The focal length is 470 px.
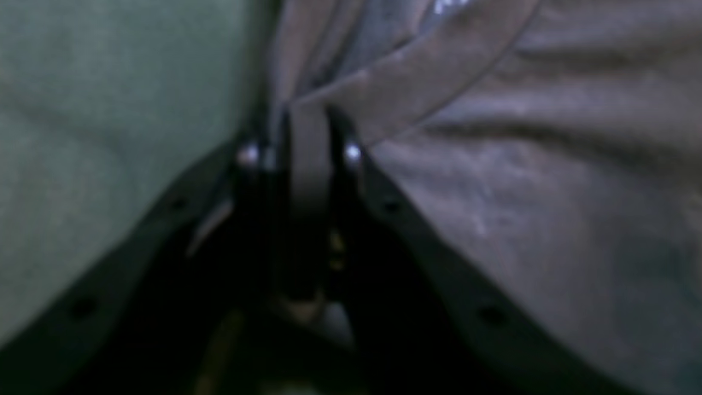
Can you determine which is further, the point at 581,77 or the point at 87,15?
the point at 581,77

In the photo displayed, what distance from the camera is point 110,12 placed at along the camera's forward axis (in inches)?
4.61

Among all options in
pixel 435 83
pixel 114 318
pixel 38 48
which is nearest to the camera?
pixel 114 318

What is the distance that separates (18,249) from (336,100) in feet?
0.290

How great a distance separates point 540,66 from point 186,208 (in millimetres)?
127

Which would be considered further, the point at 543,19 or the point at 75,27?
the point at 543,19

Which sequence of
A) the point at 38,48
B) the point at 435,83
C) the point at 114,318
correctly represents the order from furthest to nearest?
the point at 435,83, the point at 38,48, the point at 114,318

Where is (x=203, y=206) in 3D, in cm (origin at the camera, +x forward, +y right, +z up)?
(8.3, -2.7, -0.2)

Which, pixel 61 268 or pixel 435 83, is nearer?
pixel 61 268

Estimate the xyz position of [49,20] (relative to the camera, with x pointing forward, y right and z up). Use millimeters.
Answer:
(109, -79, 47)

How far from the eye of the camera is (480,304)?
0.071 metres

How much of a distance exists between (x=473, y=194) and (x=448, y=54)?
0.043 m

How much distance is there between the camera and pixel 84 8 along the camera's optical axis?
11.4 cm

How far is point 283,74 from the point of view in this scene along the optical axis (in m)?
0.116

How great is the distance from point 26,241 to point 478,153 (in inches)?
5.06

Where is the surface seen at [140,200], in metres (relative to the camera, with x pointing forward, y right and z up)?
(0.120, -0.058, -0.001)

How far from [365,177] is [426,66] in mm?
55

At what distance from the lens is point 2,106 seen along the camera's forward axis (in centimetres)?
10.4

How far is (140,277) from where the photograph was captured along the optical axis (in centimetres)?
6.7

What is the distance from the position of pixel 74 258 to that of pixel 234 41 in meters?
0.077

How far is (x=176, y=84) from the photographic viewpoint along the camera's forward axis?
0.126m

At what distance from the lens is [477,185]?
0.487ft

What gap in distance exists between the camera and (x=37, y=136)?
0.352ft
